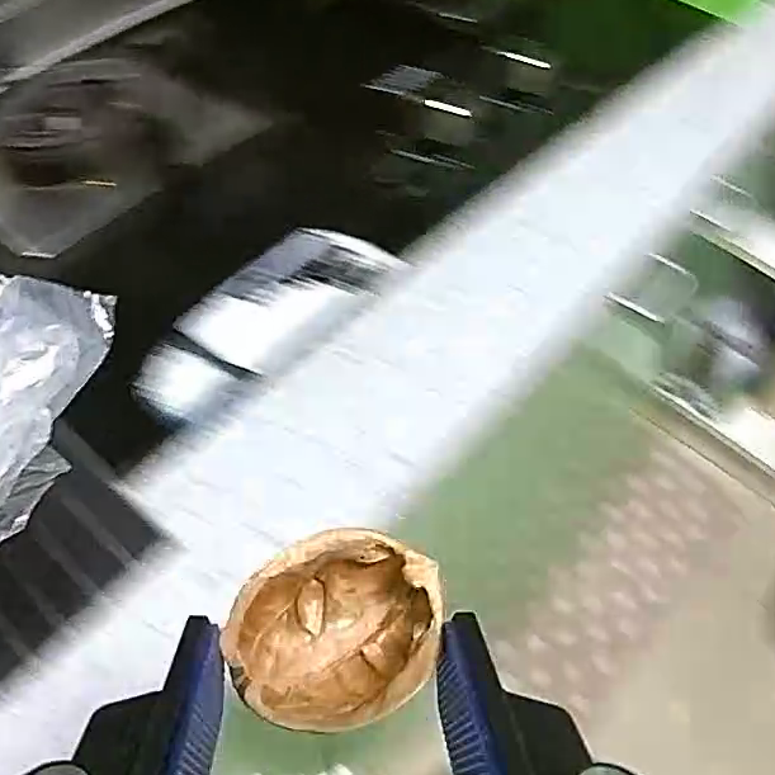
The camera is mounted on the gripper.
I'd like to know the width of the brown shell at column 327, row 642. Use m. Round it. 0.03 metres
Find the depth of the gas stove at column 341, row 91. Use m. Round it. 0.53 metres
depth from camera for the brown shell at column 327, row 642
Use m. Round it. 0.12 metres
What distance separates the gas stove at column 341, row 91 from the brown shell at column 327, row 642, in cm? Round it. 50 centimetres
